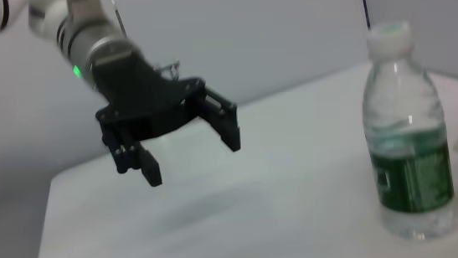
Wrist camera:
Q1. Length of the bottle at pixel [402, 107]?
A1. roughly 0.178 meters

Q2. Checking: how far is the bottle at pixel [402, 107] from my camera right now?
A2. roughly 0.380 meters

